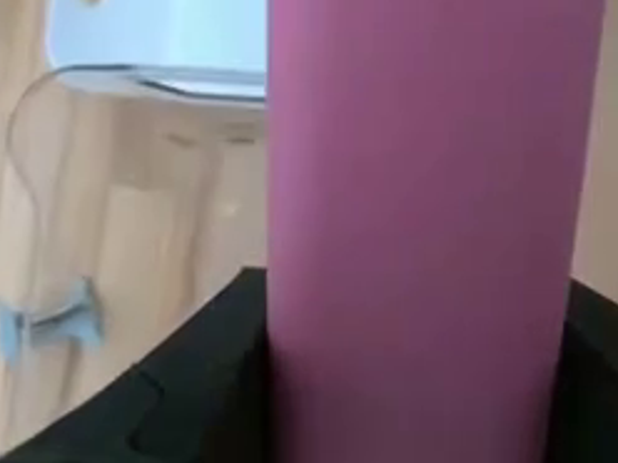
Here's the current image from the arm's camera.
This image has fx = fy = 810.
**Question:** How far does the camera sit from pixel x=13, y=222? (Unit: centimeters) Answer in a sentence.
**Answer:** Its depth is about 45.2 cm.

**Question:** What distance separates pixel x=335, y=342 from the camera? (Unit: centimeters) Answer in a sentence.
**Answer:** It's about 8.2 cm away.

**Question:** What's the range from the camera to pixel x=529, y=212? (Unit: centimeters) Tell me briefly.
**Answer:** Approximately 7.7 cm.

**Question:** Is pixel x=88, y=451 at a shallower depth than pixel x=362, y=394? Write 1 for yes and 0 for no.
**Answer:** 1

